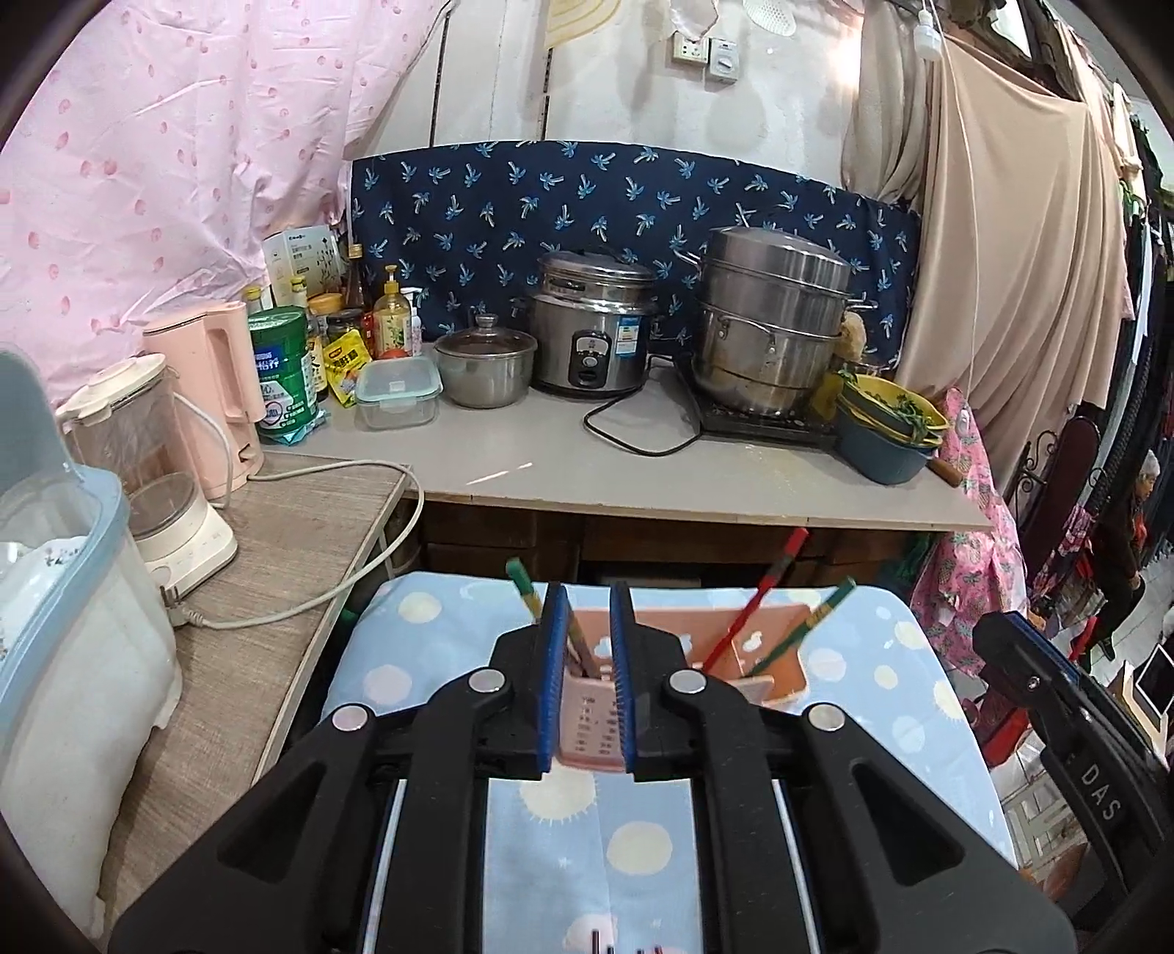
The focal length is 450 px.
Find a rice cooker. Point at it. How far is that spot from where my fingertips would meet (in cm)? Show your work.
Where the fingertips would meet: pixel (587, 593), depth ≈ 13.1 cm
Rice cooker: pixel (593, 306), depth ≈ 75.1 cm
Forward = object depth - fingertip depth = 75.1 - 13.1 = 62.0 cm
Right of the fingertips ≈ 0.9 cm
Down from the fingertips ≈ -33.0 cm
Distance = √(forward² + right² + down²) = √(62.0² + 0.9² + (-33.0)²) = 70.2 cm
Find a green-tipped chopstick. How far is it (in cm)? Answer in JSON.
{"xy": [845, 588], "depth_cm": 22.9}
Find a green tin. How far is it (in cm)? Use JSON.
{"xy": [275, 329], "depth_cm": 52.5}
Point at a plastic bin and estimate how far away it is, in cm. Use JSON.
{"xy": [397, 392], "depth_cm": 66.8}
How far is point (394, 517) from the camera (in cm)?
60.4
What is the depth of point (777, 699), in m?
0.280
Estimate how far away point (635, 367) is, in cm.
85.0
